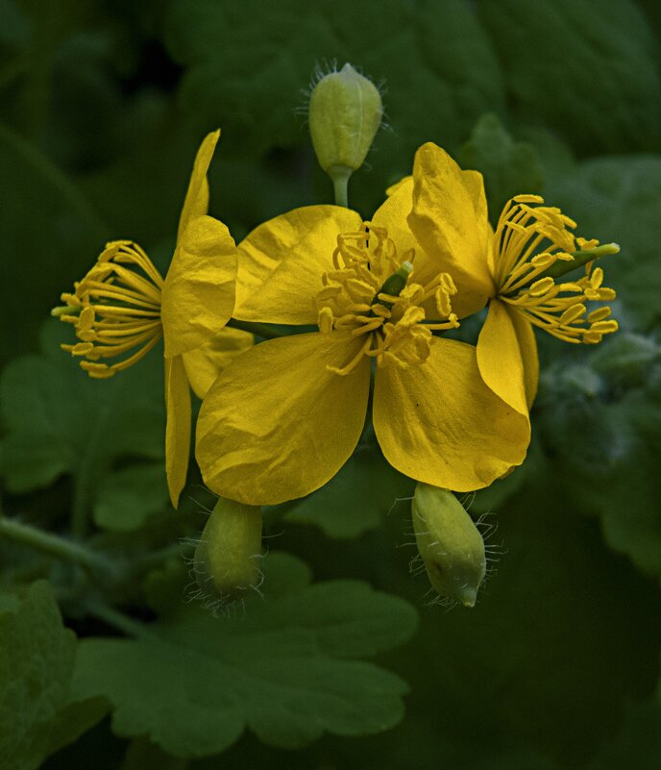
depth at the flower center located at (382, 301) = 94 millimeters.
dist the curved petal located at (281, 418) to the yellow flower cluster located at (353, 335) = 7 millimeters.
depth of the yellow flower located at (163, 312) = 92 millimeters.
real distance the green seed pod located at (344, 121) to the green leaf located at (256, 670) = 39 millimeters.
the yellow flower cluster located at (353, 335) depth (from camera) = 94 millimeters.
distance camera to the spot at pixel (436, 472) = 92 millimeters.
